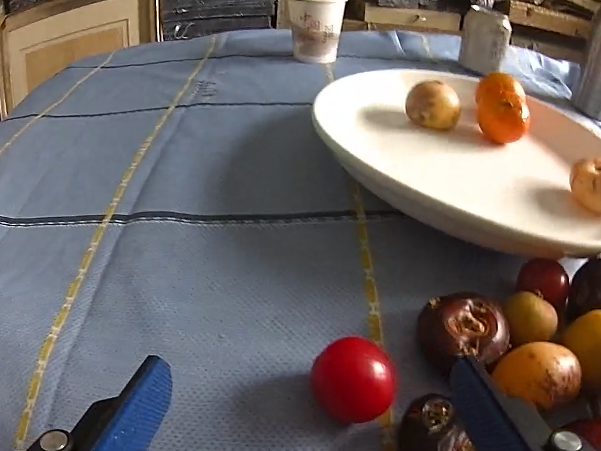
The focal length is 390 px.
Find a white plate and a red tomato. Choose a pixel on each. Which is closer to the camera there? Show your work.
White plate: pixel (505, 198), depth ≈ 23.3 cm
Red tomato: pixel (353, 376), depth ≈ 13.0 cm
Comparison: 13.0 < 23.3
Closer to the camera: red tomato
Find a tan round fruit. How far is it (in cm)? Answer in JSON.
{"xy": [533, 319], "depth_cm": 15.4}
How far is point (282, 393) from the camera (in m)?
0.152
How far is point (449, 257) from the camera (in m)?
0.208
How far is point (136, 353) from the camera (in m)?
0.162
